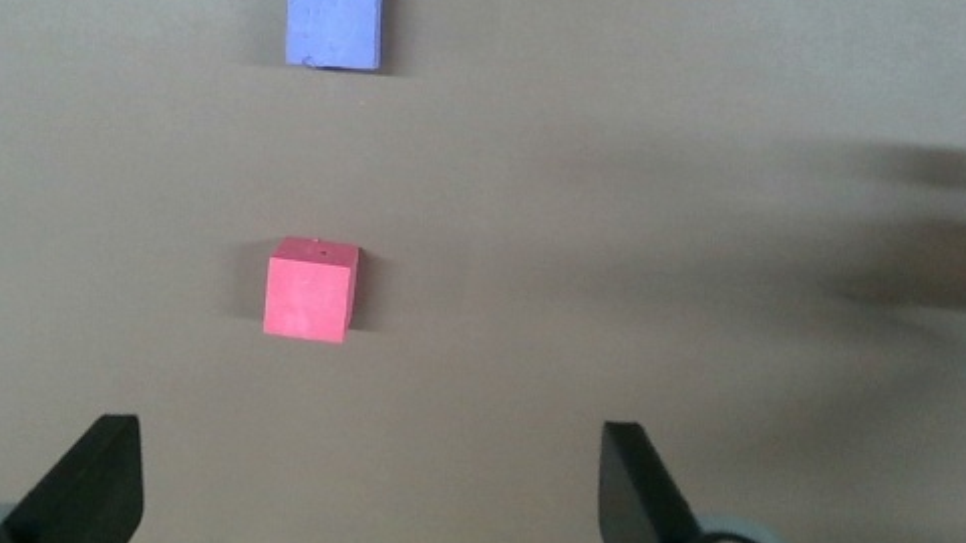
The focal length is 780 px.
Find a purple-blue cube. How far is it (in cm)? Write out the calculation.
Position in the image: (337, 17)
Opposite edges: (289, 22), (379, 26)
Size in the image = √((379 - 289)² + (26 - 22)²) = 90 px
Real size ≈ 6.2 cm
Distance = focal length × real size / size in the image = 780 × 6.2 / 90 = 53.7 cm
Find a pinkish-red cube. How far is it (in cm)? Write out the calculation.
Position in the image: (308, 272)
Opposite edges: (303, 338), (317, 239)
Size in the image = √((317 - 303)² + (338 - 239)²) = 100 px
Real size ≈ 7.7 cm
Distance = focal length × real size / size in the image = 780 × 7.7 / 100 = 60.1 cm
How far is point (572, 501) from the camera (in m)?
0.66
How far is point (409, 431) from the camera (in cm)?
64.7
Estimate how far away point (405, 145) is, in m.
0.61
